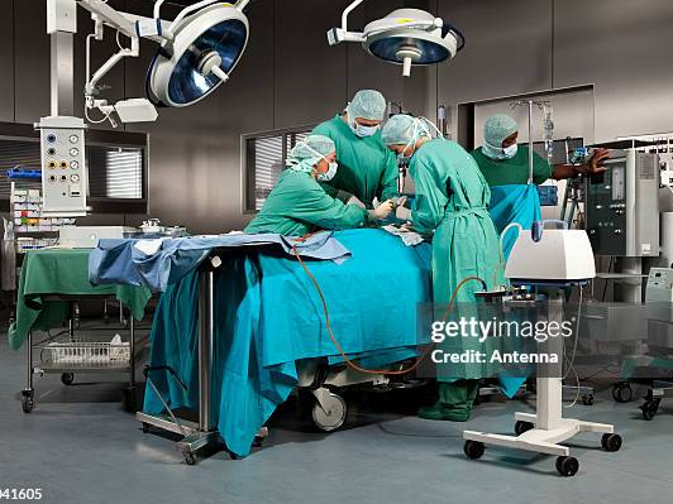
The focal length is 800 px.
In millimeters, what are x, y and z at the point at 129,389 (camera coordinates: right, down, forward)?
(-1192, 795, 4600)

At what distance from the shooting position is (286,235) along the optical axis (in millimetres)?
4184

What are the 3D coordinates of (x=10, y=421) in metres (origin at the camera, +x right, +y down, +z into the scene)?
(-1.74, 0.91, 4.27)

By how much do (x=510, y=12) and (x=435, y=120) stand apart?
4.09ft

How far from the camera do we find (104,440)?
3886 millimetres

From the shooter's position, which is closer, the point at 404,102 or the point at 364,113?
the point at 364,113

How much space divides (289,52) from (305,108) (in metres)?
0.74

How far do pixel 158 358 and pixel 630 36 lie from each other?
4422 millimetres

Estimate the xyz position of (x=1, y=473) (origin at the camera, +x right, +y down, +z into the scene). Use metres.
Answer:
(-1.38, 0.92, 3.31)

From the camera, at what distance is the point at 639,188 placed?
5199 mm

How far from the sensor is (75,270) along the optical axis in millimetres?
4354

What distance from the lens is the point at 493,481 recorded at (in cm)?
316

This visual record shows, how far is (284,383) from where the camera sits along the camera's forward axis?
3668 mm

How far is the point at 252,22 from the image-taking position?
9826 millimetres

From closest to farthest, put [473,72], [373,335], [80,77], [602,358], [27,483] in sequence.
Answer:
[27,483] < [373,335] < [602,358] < [473,72] < [80,77]

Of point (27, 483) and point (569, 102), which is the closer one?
point (27, 483)

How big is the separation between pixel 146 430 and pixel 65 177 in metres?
1.49

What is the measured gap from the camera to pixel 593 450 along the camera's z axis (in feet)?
11.8

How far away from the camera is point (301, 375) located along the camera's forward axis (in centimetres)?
391

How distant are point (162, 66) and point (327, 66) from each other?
6.12 metres

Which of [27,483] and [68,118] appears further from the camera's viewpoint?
[68,118]

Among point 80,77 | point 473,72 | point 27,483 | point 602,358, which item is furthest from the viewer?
point 80,77

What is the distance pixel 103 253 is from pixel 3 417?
1.42 m
